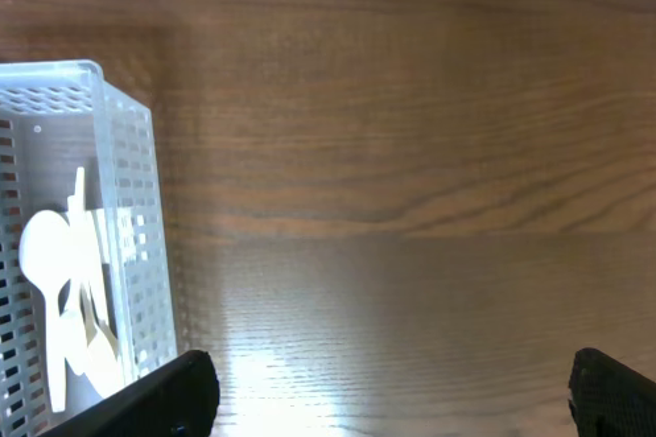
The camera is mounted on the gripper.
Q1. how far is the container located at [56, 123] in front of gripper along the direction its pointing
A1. 27.4 centimetres.

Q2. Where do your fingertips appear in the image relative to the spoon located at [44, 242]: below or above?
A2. The fingertips appear below the spoon located at [44, 242] in the image.

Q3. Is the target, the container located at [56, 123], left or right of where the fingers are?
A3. Left, I think.

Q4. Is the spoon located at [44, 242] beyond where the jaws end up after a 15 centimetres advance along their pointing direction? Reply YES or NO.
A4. YES

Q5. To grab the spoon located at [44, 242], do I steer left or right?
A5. Looks like left.

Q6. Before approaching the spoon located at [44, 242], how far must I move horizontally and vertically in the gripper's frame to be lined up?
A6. It's 27.5 centimetres left and 8.1 centimetres down.

